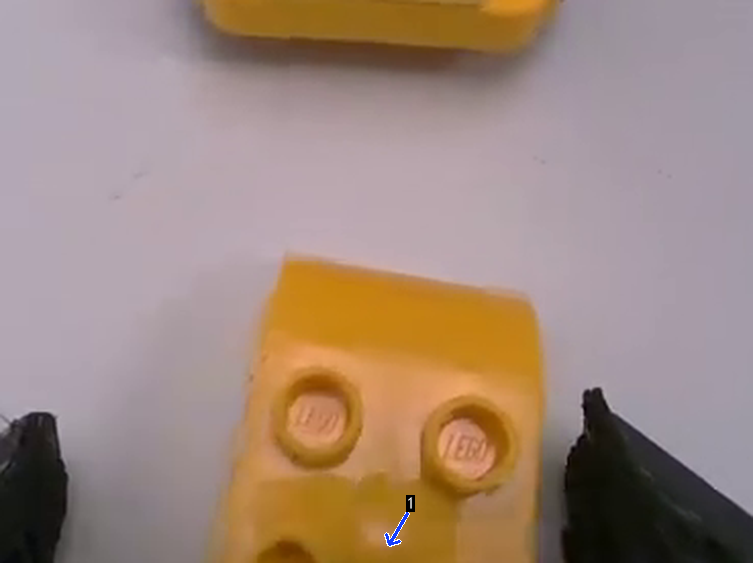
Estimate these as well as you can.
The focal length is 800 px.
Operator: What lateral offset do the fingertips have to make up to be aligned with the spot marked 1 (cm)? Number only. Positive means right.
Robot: 0.8
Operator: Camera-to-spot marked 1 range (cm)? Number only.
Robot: 7.8
